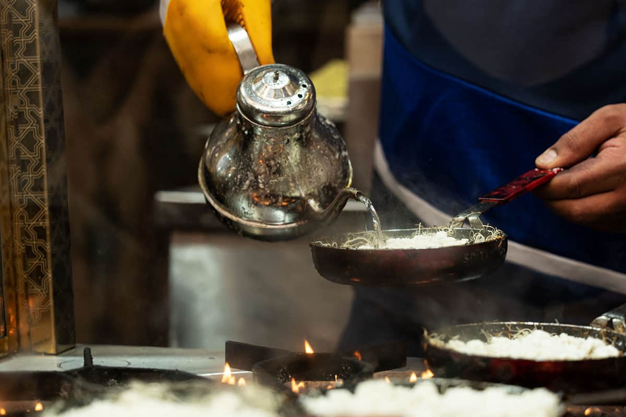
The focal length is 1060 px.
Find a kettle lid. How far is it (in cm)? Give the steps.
Position in the image: (275, 95)
Endpoints: (237, 95), (315, 96)
Span in pixels = √((315 − 237)² + (96 − 95)²) = 78 px
True span ≈ 6.5 cm
Depth = focal length × true span / span in pixels = 1060 × 6.5 / 78 = 88.3 cm
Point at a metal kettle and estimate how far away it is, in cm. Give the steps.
Position in the image: (275, 156)
Endpoints: (239, 26), (288, 238)
Span in pixels = √((288 − 239)² + (238 − 26)²) = 218 px
True span ≈ 18.7 cm
Depth = focal length × true span / span in pixels = 1060 × 18.7 / 218 = 90.9 cm
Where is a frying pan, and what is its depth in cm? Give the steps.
Position in the image: (426, 258)
Endpoints: (323, 277), (561, 170)
Span in pixels = √((561 − 323)² + (277 − 170)²) = 261 px
True span ≈ 20.1 cm
Depth = focal length × true span / span in pixels = 1060 × 20.1 / 261 = 81.6 cm
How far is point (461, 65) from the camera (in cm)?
108.6
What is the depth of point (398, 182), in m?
1.140
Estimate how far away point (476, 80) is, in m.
1.083
